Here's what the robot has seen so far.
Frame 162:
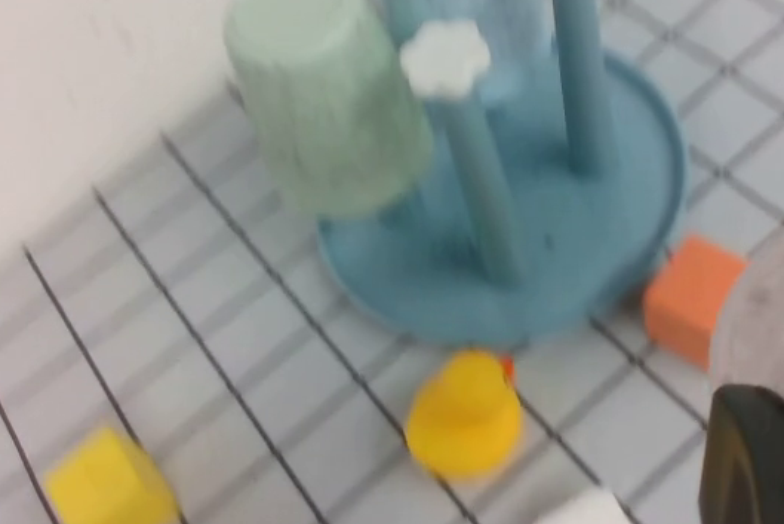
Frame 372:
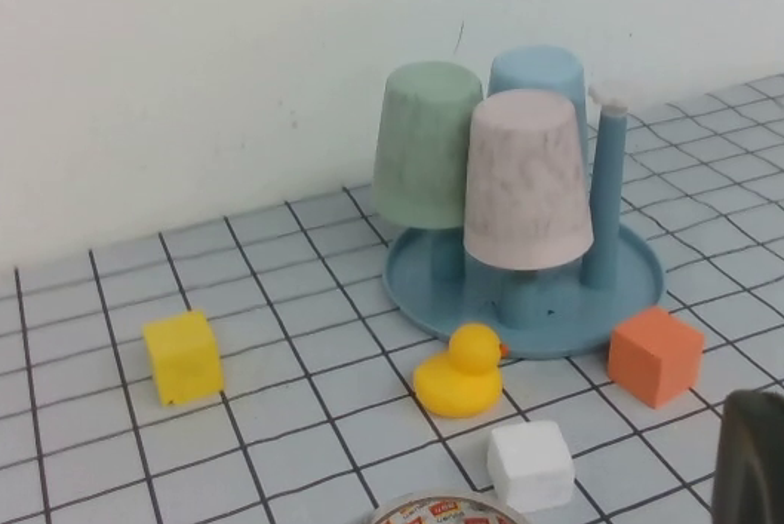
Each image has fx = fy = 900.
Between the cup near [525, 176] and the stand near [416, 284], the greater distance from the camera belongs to the stand.
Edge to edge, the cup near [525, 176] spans 6.7 cm.
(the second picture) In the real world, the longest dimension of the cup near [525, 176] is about 10.3 cm.
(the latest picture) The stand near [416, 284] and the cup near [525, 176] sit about 15.7 cm from each other.
